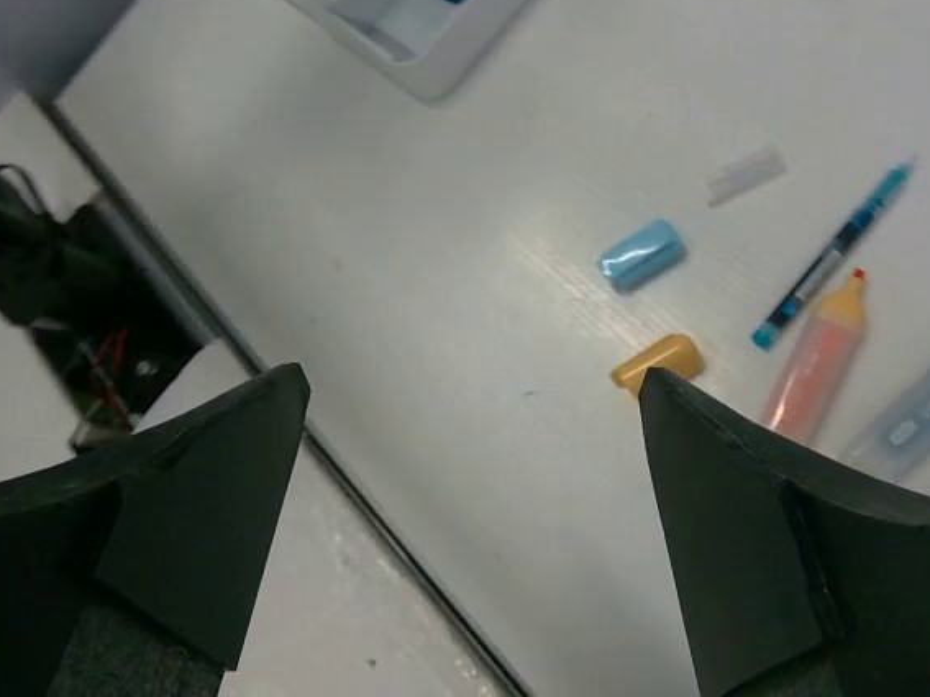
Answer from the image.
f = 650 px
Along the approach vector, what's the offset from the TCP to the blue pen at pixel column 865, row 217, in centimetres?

15.7

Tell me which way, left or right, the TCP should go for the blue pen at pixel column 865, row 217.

right

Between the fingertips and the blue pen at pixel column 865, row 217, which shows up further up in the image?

the blue pen at pixel column 865, row 217

